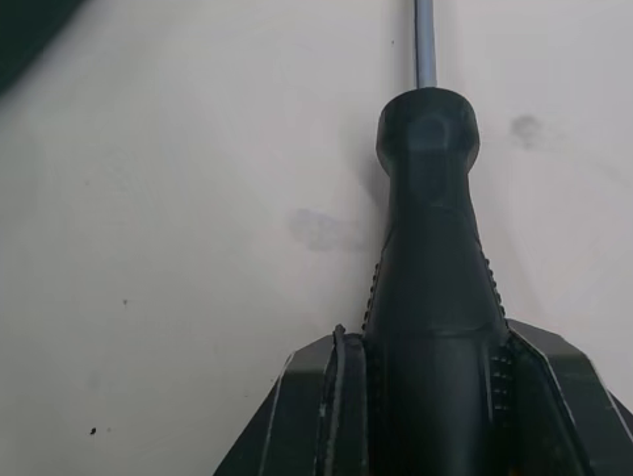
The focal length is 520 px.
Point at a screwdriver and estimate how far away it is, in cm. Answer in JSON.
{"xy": [436, 326], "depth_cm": 7.9}
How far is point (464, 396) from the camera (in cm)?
7.6
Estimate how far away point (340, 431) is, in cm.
6.6
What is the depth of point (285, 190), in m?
0.109
